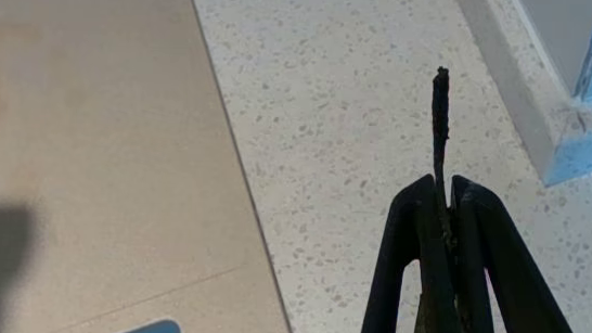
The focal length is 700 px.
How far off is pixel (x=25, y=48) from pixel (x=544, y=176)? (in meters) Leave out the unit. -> 0.319
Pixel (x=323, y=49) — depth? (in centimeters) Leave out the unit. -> 42.2
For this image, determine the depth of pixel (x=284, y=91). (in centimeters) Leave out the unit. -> 41.2
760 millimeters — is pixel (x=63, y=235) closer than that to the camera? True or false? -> true
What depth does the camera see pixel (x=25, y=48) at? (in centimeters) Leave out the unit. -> 45.3
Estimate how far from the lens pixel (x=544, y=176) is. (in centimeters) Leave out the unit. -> 34.9
